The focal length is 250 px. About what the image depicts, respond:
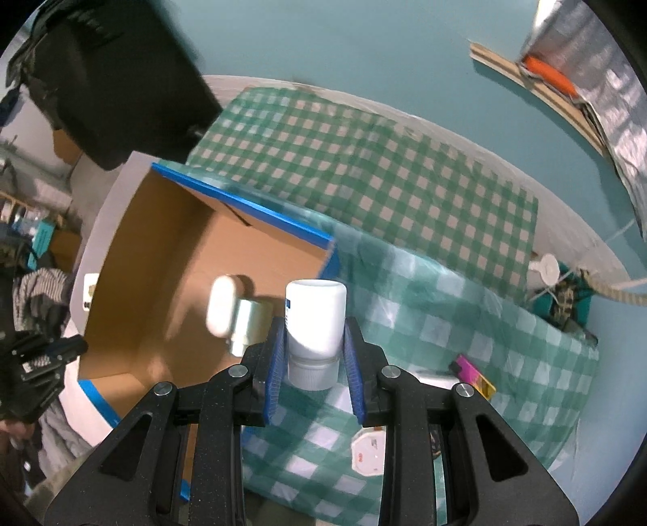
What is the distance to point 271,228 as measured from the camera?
23.3 centimetres

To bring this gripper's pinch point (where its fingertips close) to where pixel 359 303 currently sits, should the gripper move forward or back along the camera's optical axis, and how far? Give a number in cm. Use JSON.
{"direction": "forward", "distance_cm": 14.4}

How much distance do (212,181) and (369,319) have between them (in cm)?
28.5

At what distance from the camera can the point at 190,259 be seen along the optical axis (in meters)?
0.314

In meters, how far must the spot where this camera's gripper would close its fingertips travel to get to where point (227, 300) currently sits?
0.168

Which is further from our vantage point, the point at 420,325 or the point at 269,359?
the point at 420,325

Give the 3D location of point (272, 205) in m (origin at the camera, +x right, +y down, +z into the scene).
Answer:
(-0.052, -0.071, 0.309)

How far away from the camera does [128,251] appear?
9.43 inches

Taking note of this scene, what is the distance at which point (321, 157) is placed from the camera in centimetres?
70.4

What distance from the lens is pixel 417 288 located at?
0.267m

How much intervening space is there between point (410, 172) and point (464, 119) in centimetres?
23.6

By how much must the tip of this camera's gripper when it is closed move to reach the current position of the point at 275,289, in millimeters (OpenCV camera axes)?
(-46, -4, 160)

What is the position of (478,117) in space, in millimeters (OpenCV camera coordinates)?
(443, -386, 479)

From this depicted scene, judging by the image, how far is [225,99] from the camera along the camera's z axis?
97.1cm

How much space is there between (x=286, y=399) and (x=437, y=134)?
2.540 ft

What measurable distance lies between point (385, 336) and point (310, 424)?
0.140 m

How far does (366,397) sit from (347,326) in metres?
0.043

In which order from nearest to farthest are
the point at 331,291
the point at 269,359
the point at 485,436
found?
the point at 485,436 → the point at 269,359 → the point at 331,291

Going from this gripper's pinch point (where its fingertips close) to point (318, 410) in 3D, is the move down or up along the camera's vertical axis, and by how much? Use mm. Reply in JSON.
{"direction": "down", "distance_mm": 138}

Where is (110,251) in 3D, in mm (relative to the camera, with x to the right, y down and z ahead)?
(-230, -12, 214)

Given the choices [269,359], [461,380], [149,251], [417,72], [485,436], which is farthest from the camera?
[417,72]

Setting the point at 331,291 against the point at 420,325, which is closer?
the point at 331,291

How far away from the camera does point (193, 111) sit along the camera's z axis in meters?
0.913

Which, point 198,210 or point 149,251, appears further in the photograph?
point 198,210

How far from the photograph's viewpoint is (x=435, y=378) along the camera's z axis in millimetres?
216

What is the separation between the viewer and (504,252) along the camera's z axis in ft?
1.839

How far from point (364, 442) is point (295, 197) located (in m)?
0.603
